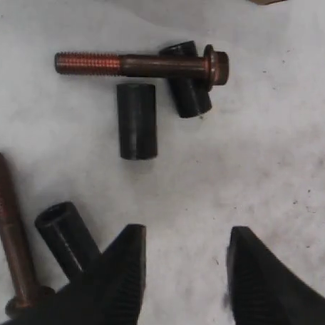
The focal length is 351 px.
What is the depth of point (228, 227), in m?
0.212
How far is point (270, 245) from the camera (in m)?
0.232
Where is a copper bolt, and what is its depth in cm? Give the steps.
Location: (142, 64)
Edge pixels: (68, 74), (228, 66)
Size in pixels = sqrt((228 - 68)^2 + (74 - 66)^2) = 160 px
True size ≈ 7.1 cm
Distance from the camera = focal length * true size / size in pixels = 351 * 7.1 / 160 = 15.6 cm
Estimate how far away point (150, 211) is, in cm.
18.6
